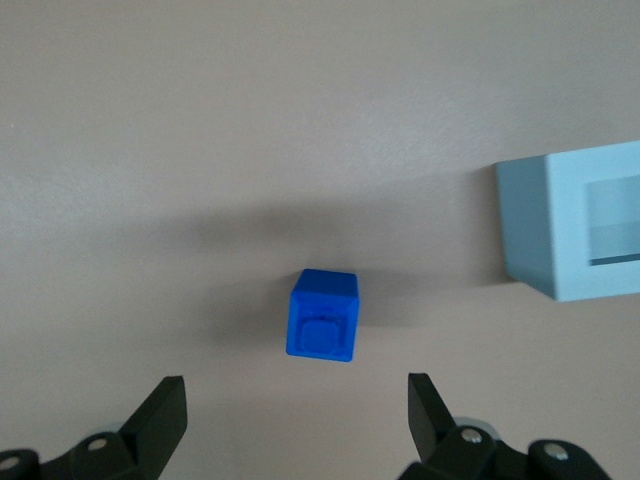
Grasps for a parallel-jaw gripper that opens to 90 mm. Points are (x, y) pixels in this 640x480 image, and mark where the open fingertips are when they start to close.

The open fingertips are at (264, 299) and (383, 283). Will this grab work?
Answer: Yes

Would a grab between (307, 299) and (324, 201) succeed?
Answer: No

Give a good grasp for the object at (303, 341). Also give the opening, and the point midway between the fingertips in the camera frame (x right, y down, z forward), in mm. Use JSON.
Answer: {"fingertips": [[277, 310], [370, 318]], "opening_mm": 68, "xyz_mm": [0, 54, 280]}

